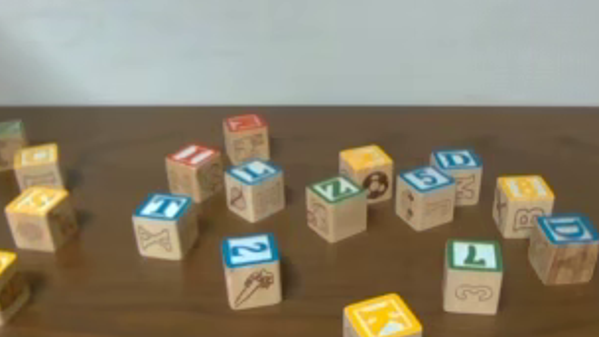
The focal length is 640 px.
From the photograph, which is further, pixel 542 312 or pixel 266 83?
pixel 266 83

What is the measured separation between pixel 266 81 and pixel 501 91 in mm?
221

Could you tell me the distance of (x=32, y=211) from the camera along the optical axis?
0.409 metres

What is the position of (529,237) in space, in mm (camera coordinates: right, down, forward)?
(151, 45, 410)

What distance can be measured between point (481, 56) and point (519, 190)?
0.697ft

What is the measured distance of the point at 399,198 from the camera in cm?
43.0

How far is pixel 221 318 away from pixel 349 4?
1.076ft

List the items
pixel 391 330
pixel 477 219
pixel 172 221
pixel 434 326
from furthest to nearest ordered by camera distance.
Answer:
pixel 477 219, pixel 172 221, pixel 434 326, pixel 391 330

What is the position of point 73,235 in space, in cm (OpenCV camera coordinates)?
(-15.1, 4.6, 43.6)

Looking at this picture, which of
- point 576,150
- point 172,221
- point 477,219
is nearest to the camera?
point 172,221

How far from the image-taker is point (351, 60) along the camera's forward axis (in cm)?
60.0

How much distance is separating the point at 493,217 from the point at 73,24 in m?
0.416

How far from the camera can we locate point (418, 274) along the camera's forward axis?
1.250 ft

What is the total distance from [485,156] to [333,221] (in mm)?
172

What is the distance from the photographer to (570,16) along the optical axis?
1.842ft

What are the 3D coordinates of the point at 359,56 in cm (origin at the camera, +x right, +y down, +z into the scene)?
(5.7, -10.2, 59.7)

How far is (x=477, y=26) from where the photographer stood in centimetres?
57.4

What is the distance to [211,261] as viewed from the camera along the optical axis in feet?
1.323

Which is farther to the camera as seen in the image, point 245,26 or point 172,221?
point 245,26

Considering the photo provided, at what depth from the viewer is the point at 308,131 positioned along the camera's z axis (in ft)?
1.869

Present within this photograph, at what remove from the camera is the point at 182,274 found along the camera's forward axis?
1.286 feet

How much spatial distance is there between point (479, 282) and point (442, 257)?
0.056m

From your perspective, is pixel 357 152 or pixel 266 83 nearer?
pixel 357 152
